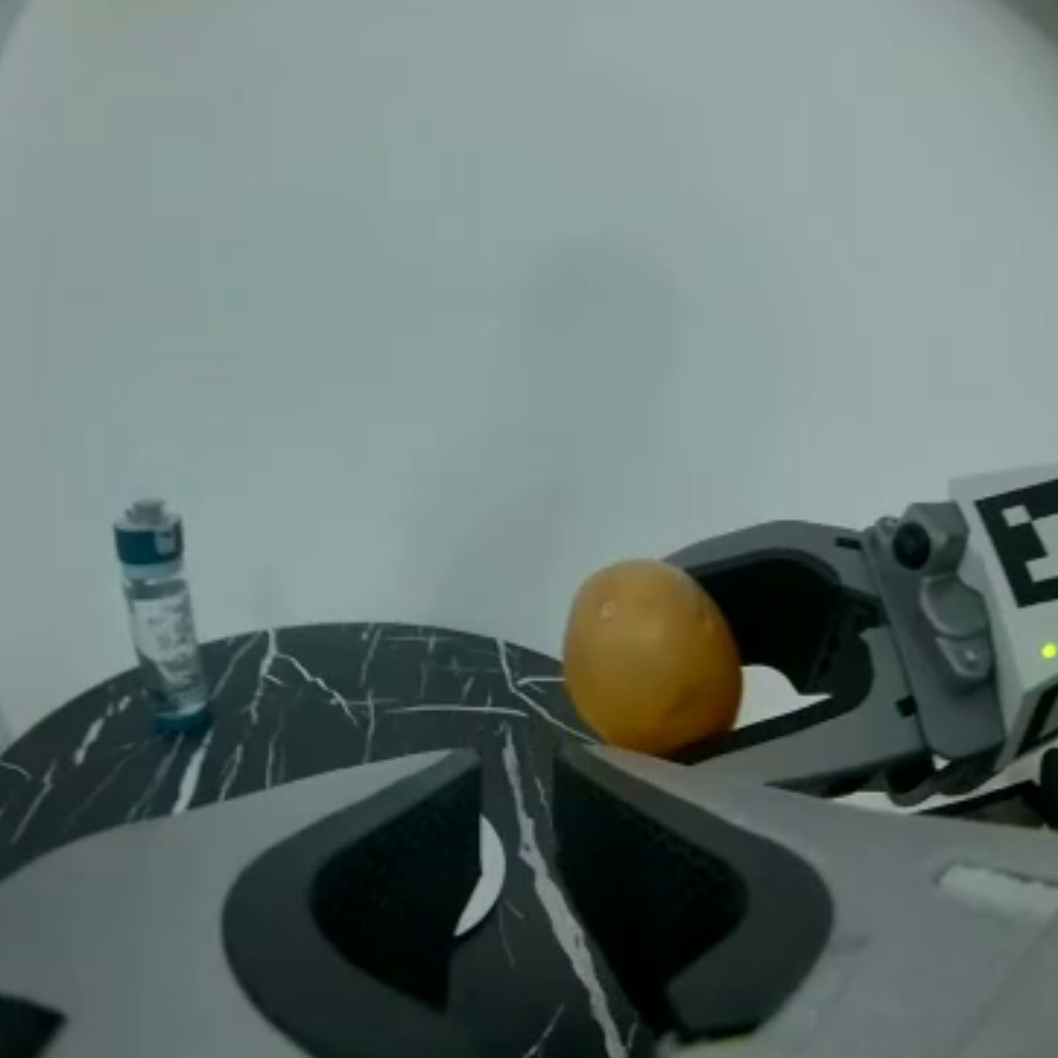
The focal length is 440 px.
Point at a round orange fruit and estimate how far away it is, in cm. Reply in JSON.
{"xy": [650, 653], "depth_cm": 13.8}
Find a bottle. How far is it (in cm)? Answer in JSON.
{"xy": [150, 539], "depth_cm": 34.7}
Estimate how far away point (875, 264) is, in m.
0.622
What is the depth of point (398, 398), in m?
0.709
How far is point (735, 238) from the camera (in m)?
0.635
